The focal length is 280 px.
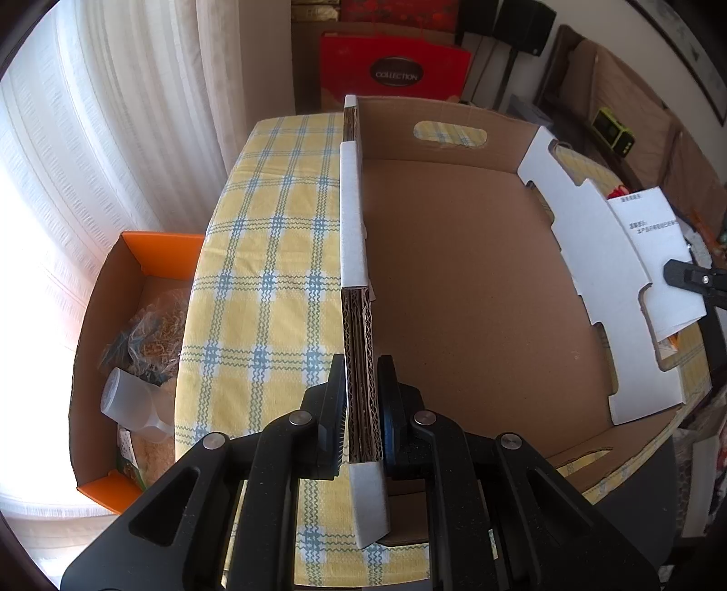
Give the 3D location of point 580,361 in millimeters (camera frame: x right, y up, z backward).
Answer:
(145, -46, -138)

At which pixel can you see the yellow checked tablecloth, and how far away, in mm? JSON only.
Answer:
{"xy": [272, 254], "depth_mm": 172}

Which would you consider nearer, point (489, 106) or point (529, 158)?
point (529, 158)

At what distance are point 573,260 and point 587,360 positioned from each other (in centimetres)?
7.7

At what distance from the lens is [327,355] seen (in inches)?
5.63

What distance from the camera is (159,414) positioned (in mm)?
207

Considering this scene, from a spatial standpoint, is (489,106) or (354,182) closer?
(354,182)

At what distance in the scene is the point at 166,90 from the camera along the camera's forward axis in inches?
7.49

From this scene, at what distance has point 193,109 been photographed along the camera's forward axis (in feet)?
0.765

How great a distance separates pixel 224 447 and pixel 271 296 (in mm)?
105

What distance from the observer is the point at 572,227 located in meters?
0.167

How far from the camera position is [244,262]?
0.169m

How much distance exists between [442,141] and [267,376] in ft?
0.720

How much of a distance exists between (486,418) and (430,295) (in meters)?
0.076

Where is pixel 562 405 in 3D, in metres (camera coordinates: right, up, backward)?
(0.121, -0.068, -0.126)

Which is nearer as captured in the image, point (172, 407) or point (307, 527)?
point (307, 527)

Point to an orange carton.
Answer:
(92, 333)

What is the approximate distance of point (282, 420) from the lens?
3.00 inches

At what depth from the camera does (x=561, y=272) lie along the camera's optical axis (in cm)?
17.2
